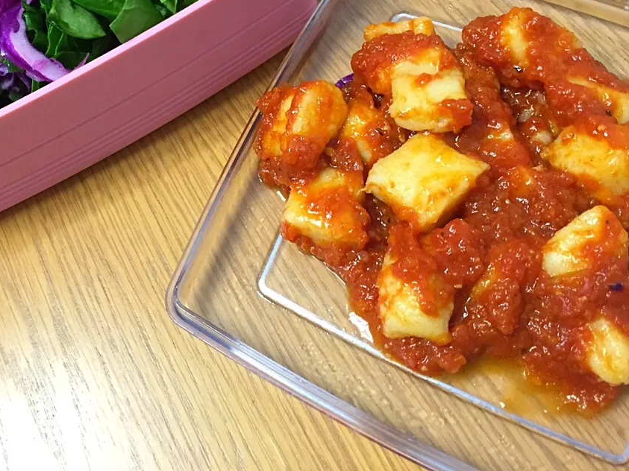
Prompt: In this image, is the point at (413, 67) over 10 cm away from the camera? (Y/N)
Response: Y.

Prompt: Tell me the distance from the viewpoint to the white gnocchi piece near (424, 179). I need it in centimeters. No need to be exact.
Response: 24 cm.

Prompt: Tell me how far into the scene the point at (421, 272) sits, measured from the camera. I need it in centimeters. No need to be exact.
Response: 24 cm.

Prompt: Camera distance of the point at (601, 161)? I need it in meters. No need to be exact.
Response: 0.24 m.

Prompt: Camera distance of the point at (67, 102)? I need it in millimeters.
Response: 255 mm.

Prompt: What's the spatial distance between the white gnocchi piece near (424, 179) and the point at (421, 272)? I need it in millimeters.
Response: 22 mm.

